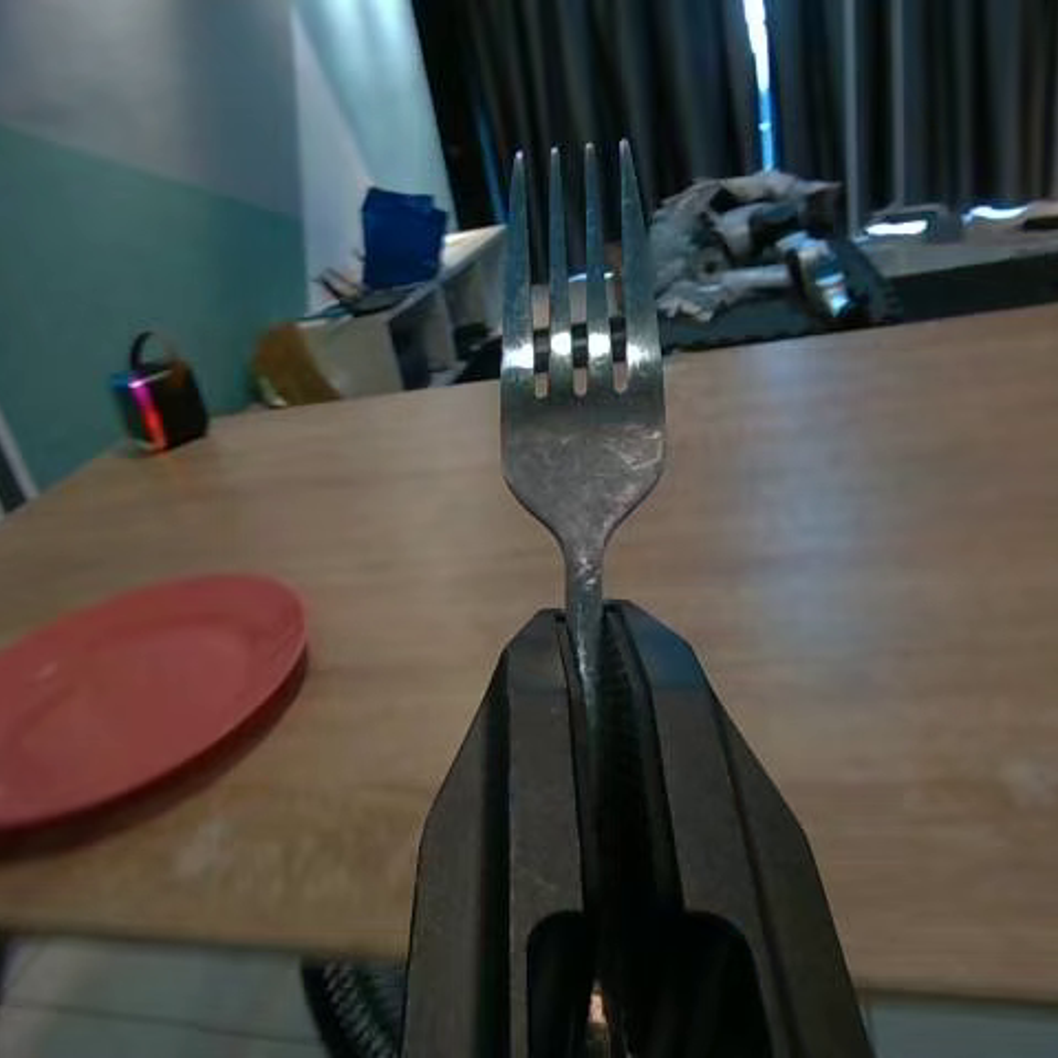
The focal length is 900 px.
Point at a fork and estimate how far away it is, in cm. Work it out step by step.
Pixel: (580, 419)
Opposite edges: (503, 432), (664, 432)
Size in pixels = 664 − 503 = 161 px
Physical size ≈ 2.2 cm
Distance from the camera = focal length × physical size ÷ size in pixels = 900 × 2.2 ÷ 161 = 12.3 cm
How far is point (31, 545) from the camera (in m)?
0.78
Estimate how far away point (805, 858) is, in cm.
7.2
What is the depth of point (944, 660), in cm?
36.6
